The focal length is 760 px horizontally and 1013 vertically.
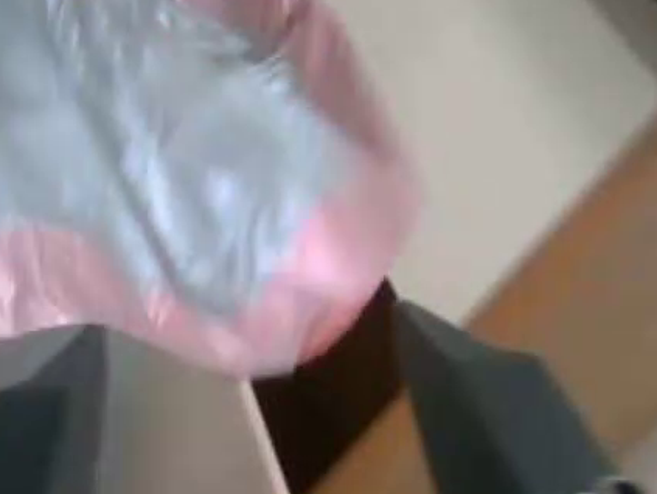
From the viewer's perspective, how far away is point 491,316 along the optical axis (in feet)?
1.199

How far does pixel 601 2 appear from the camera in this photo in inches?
13.97

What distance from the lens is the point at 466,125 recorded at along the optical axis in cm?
38.3

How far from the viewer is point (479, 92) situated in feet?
1.251

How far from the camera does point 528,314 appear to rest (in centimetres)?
37.2

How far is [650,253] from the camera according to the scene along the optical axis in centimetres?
40.2

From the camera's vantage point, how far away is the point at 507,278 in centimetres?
36.4

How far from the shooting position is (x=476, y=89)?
383 millimetres

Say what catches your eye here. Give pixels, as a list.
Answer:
- bag (75, 121)

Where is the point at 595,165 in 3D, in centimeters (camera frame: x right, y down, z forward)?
(11.2, -2.6, 34.9)
